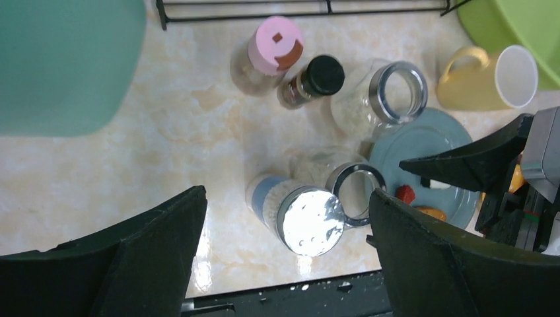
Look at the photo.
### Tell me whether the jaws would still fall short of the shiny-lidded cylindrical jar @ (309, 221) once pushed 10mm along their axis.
yes

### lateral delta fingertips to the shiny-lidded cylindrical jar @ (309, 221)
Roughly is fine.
20mm to the right

